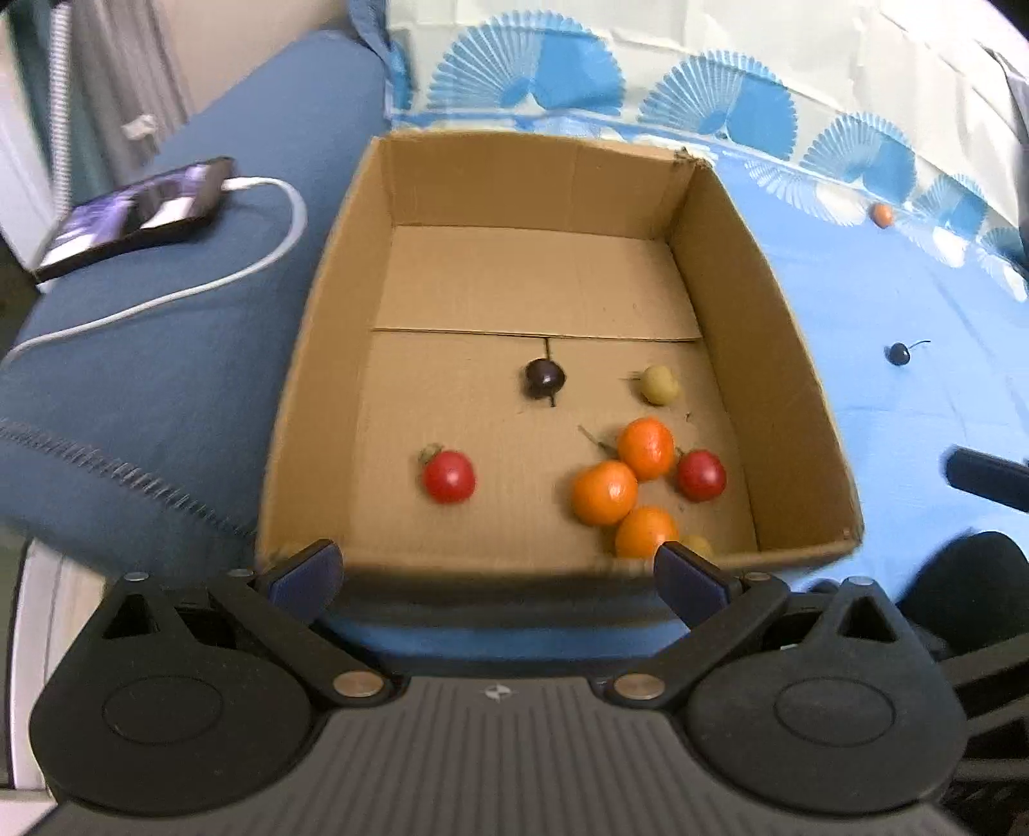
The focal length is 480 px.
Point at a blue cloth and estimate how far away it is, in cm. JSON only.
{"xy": [173, 390], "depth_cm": 19.8}
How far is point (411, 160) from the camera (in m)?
0.352
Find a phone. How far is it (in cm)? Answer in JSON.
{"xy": [166, 207], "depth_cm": 21.6}
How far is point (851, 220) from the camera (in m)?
0.534
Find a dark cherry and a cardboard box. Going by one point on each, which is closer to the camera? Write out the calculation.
Dark cherry: pixel (545, 379), depth ≈ 32.3 cm
Cardboard box: pixel (473, 251), depth ≈ 40.0 cm
Compare the depths: 32.3 < 40.0
Closer: dark cherry
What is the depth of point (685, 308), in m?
0.378
